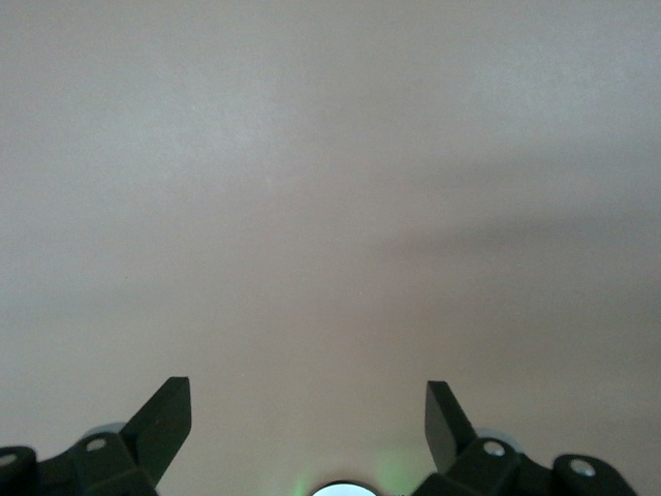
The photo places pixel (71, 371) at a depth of sixty-three centimetres.
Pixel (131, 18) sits fifty centimetres from the camera.
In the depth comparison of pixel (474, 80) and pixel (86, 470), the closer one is pixel (86, 470).
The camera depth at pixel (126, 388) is sixty-four centimetres.
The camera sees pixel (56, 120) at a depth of fifty-four centimetres.
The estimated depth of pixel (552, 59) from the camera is fifty centimetres.
